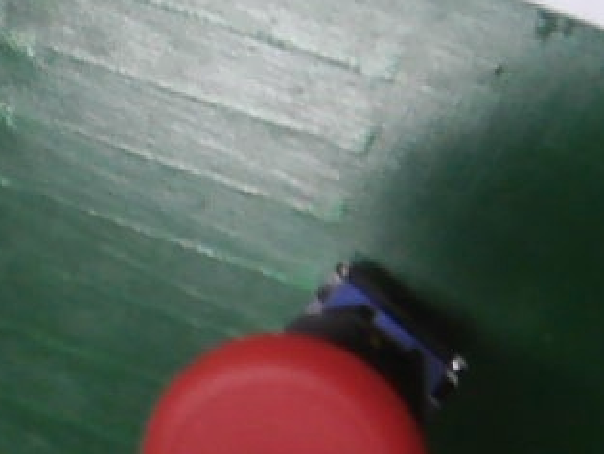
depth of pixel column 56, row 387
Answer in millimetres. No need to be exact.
202 millimetres
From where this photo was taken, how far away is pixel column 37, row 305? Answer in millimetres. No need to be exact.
202 millimetres
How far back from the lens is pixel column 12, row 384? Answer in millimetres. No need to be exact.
204 millimetres
